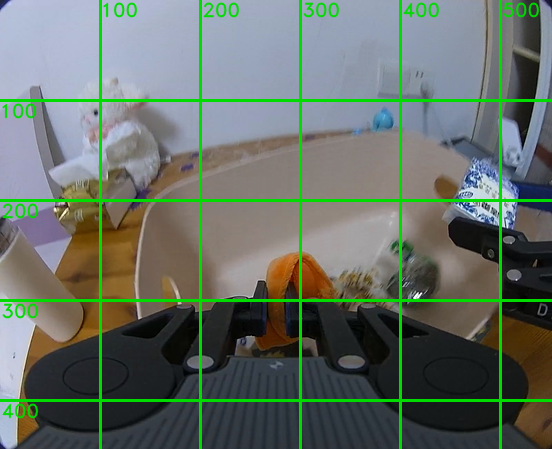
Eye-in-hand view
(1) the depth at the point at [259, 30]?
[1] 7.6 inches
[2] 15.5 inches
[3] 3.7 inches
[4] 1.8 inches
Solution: [2]
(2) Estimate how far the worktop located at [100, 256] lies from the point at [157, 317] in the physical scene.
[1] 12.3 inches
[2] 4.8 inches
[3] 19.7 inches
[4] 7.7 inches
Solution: [1]
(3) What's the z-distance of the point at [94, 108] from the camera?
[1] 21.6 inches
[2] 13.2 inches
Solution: [2]
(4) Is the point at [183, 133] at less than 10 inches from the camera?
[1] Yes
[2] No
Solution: [2]
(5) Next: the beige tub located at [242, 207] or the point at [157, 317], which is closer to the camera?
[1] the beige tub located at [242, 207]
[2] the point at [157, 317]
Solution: [2]
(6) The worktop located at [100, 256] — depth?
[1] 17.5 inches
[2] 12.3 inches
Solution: [2]
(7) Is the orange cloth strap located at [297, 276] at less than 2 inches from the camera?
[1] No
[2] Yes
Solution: [1]
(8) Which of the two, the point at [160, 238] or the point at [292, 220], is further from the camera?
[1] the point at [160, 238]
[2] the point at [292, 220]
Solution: [2]
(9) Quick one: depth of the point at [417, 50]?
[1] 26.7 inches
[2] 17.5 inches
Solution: [2]
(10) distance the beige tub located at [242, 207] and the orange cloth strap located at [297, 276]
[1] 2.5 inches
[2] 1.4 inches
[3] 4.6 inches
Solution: [3]
